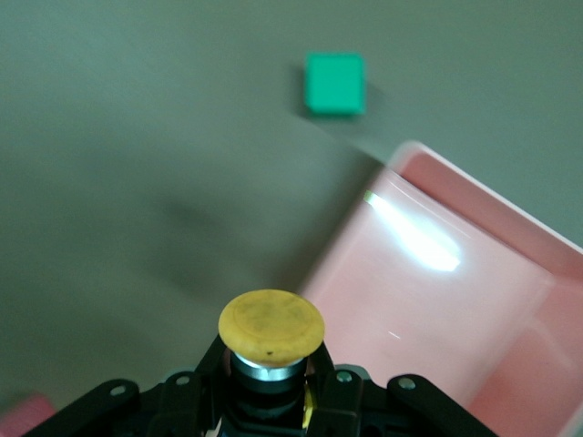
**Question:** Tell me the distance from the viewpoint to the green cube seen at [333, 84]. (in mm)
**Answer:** 314 mm

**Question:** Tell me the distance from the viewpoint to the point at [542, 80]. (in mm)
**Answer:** 359 mm

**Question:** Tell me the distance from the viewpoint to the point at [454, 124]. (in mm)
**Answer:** 364 mm

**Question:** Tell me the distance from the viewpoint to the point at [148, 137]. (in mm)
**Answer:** 371 mm

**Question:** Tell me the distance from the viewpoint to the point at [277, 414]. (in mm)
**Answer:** 128 mm

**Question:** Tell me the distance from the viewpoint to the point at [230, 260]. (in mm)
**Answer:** 380 mm

